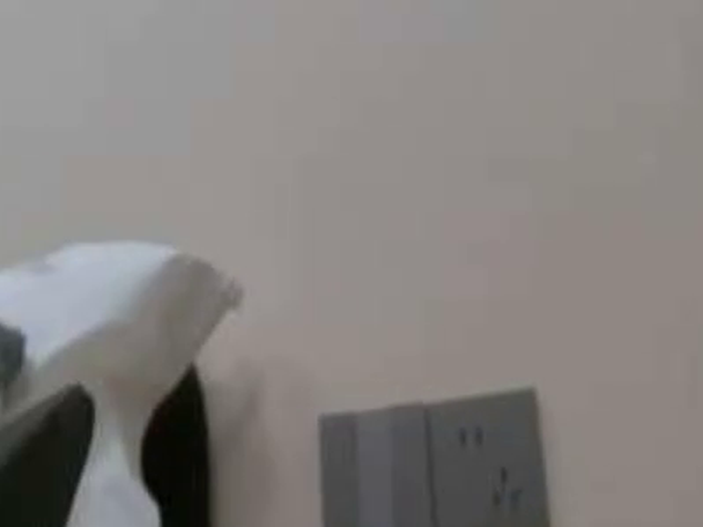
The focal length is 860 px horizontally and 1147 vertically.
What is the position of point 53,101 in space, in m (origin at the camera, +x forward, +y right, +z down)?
(0.821, -0.277, -0.111)

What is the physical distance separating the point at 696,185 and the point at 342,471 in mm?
331

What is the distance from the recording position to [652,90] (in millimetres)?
726

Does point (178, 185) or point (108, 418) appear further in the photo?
point (178, 185)

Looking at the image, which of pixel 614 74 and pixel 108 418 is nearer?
pixel 108 418

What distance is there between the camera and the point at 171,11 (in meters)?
0.825

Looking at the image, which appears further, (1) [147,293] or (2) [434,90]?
(2) [434,90]

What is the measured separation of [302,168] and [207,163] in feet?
0.284

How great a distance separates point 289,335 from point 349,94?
171 millimetres

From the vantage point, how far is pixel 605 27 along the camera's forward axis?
0.750 metres

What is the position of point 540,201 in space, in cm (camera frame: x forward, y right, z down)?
(71.6, 15.4, -3.7)

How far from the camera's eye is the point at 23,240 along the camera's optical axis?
786 mm

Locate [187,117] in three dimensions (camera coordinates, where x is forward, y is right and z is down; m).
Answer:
(0.793, -0.147, -0.097)

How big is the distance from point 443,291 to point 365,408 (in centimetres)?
9.6

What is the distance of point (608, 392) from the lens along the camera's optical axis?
662 mm

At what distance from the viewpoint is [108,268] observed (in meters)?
0.636

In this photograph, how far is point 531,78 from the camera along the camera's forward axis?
74.7 cm

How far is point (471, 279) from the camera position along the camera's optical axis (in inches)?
27.85

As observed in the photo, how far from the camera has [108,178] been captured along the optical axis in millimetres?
788

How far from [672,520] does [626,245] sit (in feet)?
0.552

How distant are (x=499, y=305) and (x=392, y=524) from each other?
158mm
